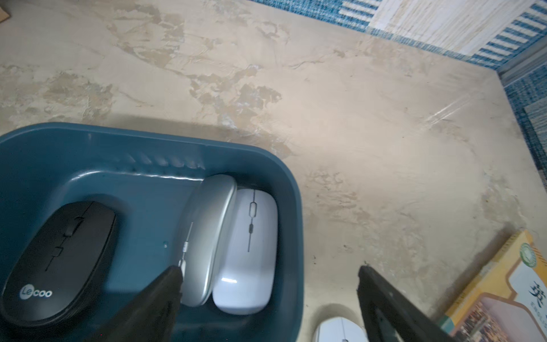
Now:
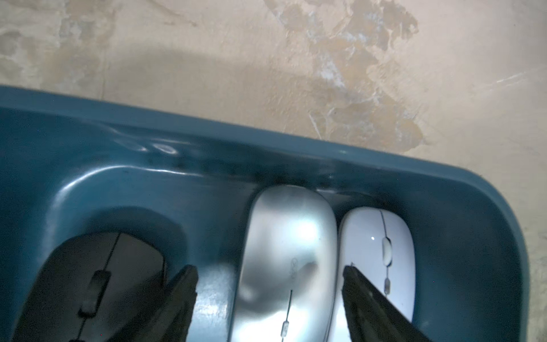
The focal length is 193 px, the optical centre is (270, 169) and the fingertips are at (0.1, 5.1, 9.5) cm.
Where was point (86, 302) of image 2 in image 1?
[68, 230]
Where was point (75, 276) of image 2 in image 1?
[65, 219]
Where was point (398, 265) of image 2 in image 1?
[260, 217]
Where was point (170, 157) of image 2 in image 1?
[128, 163]
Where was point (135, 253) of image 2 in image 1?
[100, 211]
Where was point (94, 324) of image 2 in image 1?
[70, 240]
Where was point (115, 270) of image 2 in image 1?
[87, 217]
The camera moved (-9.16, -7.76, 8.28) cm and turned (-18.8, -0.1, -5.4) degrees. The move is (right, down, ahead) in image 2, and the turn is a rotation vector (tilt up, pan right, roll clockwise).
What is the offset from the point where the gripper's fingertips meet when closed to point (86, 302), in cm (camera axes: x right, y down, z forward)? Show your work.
Match in image 1: (68, 230)
Lens distortion: small
With the camera's turn undone = (68, 230) rotated by (18.8, 0.1, 5.4) degrees = (73, 146)
Disparity in y = 146 − 302 = -156 px
Pixels from centre = 146 − 169 = -23 px
Depth = (focal length × move down − pixels from centre × move ahead) / disparity = (193 × (-7.76) − (-23) × 8.28) / (-156) = (-1497.68 − (-190.44)) / (-156) = -1307.24 / (-156) = 8.4 cm
Right of the camera ≈ -8.1 cm
Down from the camera ≈ 5.4 cm
Offset = (right, down, depth) − fingertips = (-8.1, 5.4, 8.4) − (0.1, 5.1, 9.5) = (-8.2, 0.3, -1.1) cm
Between the fingers? no
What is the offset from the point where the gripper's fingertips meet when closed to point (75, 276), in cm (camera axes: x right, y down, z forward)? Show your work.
Match in image 1: (65, 219)
Lens distortion: small
With the camera's turn undone = (65, 219) rotated by (18.8, 0.1, 5.4) degrees = (68, 136)
Disparity in y = 136 − 276 = -140 px
Pixels from centre = 136 − 169 = -33 px
Depth = (focal length × move down − pixels from centre × move ahead) / disparity = (193 × (-7.76) − (-33) × 8.28) / (-140) = (-1497.68 − (-273.24)) / (-140) = -1224.44 / (-140) = 8.7 cm
Right of the camera ≈ -8.8 cm
Down from the camera ≈ 4.6 cm
Offset = (right, down, depth) − fingertips = (-8.8, 4.6, 8.7) − (0.1, 5.1, 9.5) = (-8.9, -0.5, -0.8) cm
Between the fingers? no
